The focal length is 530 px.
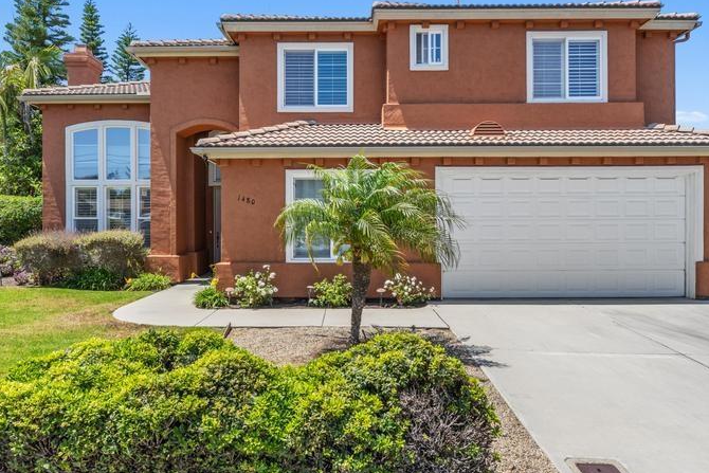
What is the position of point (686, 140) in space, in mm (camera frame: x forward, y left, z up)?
(10681, -6488, 1917)

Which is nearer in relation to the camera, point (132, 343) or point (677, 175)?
point (132, 343)

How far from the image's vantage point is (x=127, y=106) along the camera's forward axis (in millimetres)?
14126

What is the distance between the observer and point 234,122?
43.8 ft

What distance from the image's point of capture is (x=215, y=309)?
390 inches

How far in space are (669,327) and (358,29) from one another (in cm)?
896

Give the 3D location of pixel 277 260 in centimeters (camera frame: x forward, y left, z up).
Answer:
(1064, 158, -48)

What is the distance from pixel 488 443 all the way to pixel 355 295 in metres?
3.57

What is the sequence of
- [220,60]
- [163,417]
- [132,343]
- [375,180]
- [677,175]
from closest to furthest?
[163,417], [132,343], [375,180], [677,175], [220,60]

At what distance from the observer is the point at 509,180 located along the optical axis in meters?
10.8

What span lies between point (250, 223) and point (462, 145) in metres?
4.53

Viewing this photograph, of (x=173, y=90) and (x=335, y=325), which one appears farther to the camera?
(x=173, y=90)

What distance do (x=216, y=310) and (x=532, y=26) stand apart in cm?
957

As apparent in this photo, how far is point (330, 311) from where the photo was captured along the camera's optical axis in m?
9.74

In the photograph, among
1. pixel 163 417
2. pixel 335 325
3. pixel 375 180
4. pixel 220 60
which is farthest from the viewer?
pixel 220 60

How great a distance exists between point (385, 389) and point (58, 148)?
13904mm

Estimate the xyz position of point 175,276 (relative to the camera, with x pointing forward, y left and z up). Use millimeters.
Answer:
(13324, 4644, -1021)

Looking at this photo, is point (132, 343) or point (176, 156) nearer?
point (132, 343)

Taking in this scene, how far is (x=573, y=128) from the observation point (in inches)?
489

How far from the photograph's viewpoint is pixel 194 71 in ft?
43.7

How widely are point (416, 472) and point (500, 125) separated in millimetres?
9884

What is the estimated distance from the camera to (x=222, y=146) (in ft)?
32.9

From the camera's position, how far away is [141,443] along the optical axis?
3.37 metres
